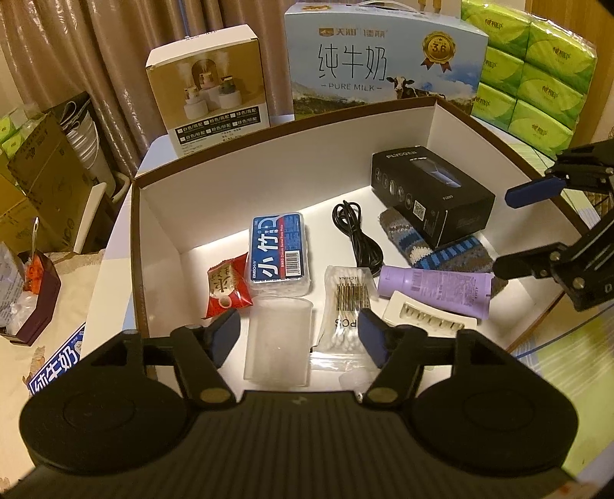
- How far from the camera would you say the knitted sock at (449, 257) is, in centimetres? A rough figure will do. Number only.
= 25
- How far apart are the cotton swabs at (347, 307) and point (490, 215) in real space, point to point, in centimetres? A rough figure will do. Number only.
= 20
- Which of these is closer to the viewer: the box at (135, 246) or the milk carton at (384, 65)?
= box
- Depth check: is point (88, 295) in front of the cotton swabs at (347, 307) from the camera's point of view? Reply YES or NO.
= NO
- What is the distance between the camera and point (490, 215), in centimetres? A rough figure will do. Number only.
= 27
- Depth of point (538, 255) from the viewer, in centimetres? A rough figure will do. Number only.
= 12
